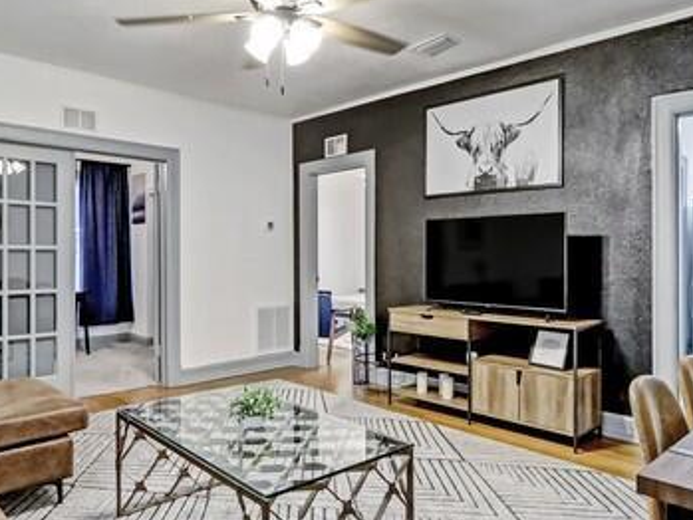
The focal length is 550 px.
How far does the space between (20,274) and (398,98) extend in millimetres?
3474

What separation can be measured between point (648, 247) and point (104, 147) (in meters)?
4.14

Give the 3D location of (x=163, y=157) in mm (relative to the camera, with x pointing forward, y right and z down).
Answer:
(4944, -1658, -929)

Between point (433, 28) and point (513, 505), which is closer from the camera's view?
point (513, 505)

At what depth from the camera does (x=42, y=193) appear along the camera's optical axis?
4.36 m

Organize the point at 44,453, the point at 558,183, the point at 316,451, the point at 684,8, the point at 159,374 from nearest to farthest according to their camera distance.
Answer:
the point at 316,451, the point at 44,453, the point at 684,8, the point at 558,183, the point at 159,374

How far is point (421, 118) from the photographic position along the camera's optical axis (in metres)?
4.78

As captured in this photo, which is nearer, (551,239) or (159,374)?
(551,239)

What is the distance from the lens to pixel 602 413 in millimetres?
3735

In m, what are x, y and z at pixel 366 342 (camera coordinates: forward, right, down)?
(5.08, 0.18, 0.75)

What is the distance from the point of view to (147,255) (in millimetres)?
7561

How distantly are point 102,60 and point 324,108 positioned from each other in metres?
2.18

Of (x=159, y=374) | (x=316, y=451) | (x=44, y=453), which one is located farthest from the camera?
(x=159, y=374)

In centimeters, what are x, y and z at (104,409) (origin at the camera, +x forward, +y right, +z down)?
(424, -188, 116)

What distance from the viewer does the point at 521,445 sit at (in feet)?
11.7

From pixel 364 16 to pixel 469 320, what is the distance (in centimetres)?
214

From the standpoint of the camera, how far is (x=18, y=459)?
8.00 feet

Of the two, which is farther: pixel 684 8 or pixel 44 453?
pixel 684 8

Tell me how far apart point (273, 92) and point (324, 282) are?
193 inches

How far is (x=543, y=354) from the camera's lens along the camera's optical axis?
368 cm

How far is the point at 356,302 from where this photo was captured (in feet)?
28.1

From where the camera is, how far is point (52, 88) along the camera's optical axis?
424 cm

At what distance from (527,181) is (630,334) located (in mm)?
1268
